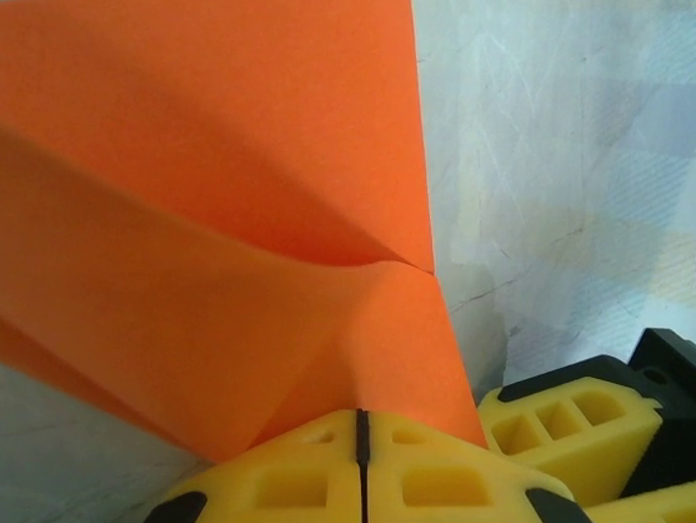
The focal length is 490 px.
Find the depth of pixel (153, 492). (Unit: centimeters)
About 7 centimeters from the camera.
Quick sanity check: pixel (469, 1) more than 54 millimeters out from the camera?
Yes.
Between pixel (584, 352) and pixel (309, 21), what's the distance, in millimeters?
Close to 198 millimeters.
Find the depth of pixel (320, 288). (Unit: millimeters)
Roughly 76 millimeters.
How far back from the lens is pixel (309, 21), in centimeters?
6 centimeters.
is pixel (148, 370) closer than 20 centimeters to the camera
Yes.
